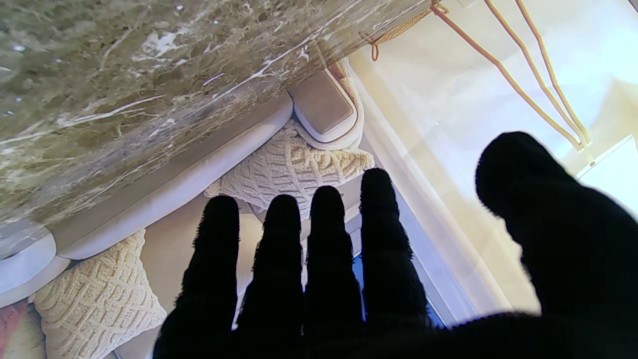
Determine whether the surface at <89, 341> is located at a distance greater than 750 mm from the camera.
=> no
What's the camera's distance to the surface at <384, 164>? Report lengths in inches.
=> approximately 19.4 in
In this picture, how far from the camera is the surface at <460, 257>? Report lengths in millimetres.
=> approximately 475 mm
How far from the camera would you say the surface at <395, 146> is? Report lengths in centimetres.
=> approximately 49.8 cm
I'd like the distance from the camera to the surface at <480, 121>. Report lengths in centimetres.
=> approximately 50.7 cm
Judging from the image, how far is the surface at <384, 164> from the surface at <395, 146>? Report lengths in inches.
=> approximately 1.5 in
